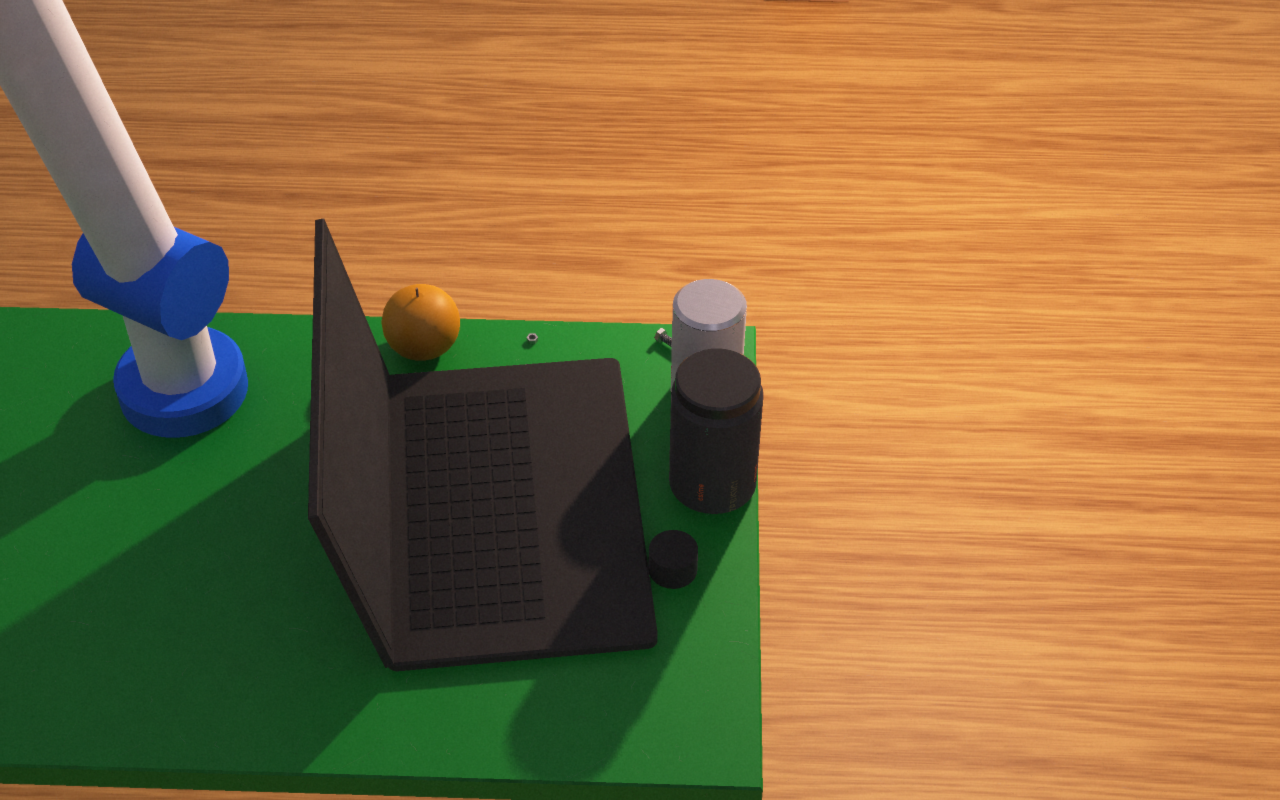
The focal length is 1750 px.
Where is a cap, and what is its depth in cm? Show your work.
Location: (673, 559)
Edges: (673, 530), (673, 588)
Size in pixels = 588 − 530 = 58 px
Physical size ≈ 4.9 cm
Depth = focal length × physical size / size in pixels = 1750 × 4.9 / 58 = 147.8 cm
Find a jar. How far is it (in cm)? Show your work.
Location: (715, 430)
Edges: (713, 513), (719, 349)
Size in pixels = √((719 − 713)² + (513 − 349)²) = 164 px
Physical size ≈ 15.0 cm
Depth = focal length × physical size / size in pixels = 1750 × 15.0 / 164 = 160.1 cm
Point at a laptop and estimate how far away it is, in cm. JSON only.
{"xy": [473, 498], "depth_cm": 154.6}
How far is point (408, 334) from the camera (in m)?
1.63
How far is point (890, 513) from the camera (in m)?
2.53
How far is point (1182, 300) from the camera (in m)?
2.83
